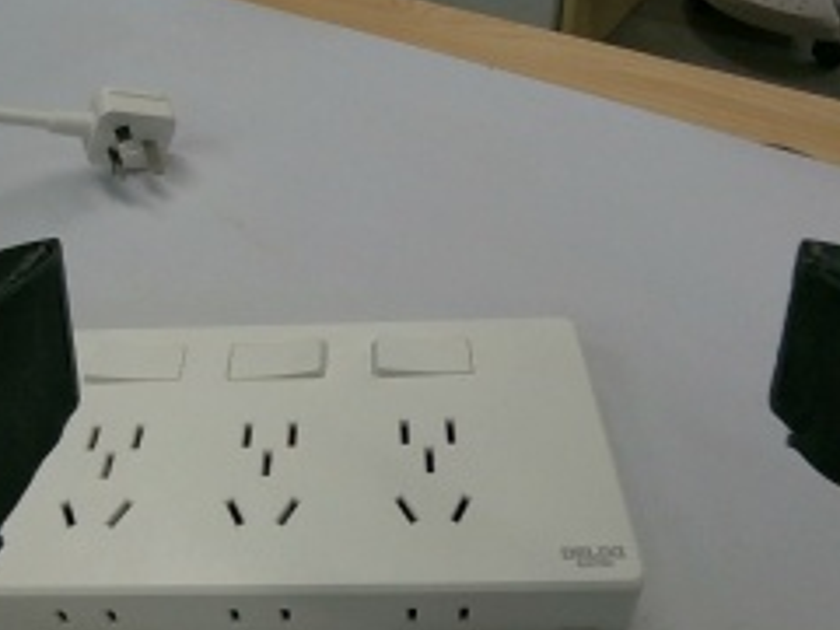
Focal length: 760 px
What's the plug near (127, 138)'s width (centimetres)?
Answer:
roughly 3.3 centimetres
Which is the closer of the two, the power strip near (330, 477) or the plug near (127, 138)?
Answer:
the power strip
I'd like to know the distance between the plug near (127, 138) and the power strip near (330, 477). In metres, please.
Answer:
roughly 0.192 metres
